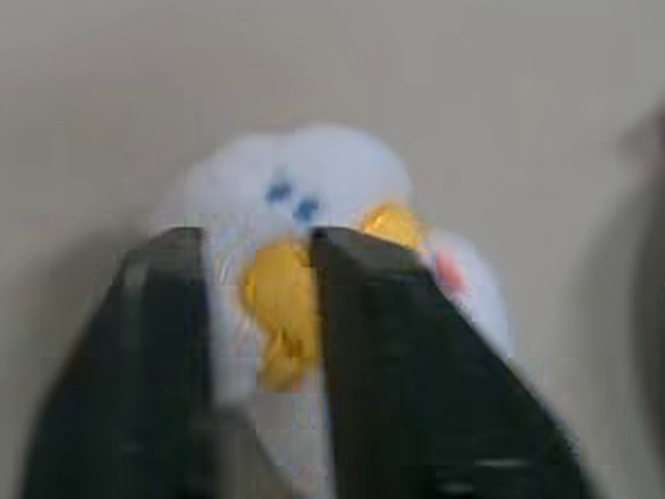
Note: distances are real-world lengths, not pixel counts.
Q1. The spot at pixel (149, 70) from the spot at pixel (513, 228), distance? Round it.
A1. 9 centimetres

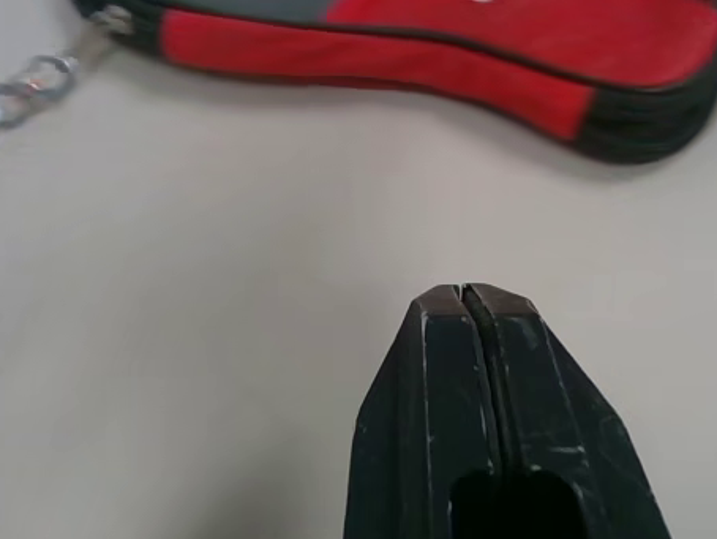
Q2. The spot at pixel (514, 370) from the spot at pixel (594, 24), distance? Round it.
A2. 15 centimetres

